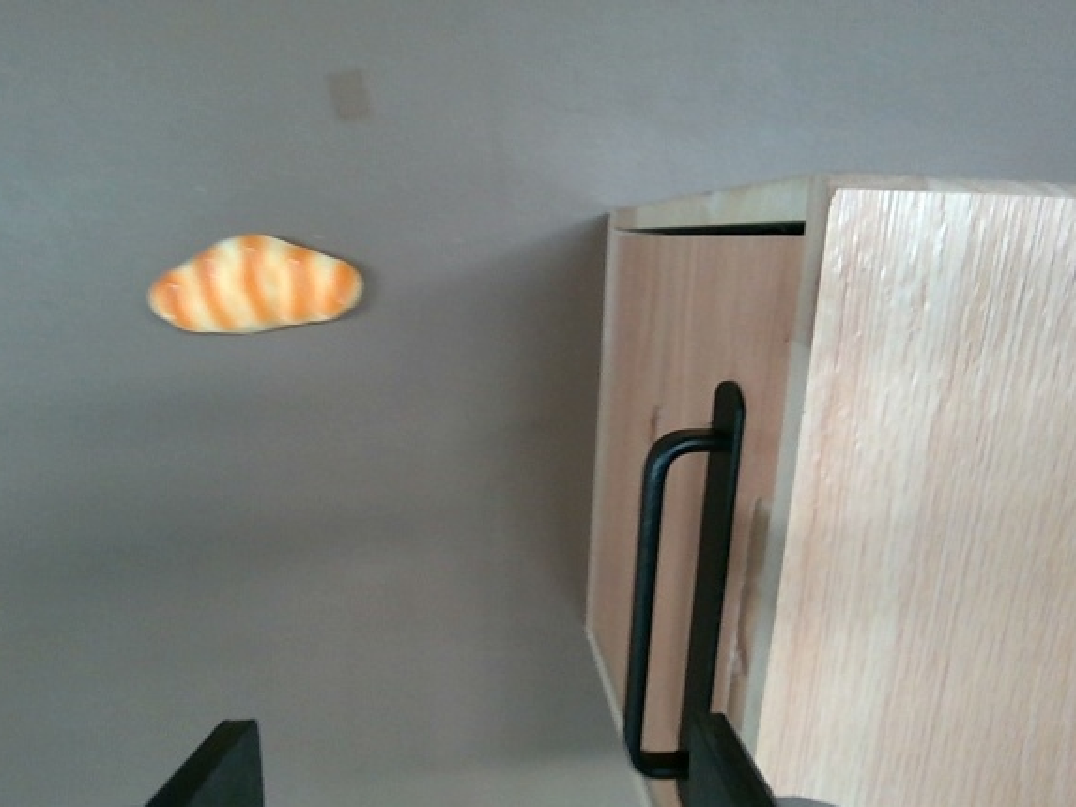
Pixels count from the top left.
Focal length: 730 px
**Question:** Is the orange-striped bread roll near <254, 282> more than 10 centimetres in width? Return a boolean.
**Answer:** false

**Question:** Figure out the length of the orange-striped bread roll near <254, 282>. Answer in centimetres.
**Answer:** 13.4

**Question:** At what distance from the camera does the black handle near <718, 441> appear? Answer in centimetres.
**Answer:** 29.4

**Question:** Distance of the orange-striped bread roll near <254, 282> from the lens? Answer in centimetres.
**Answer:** 47.5

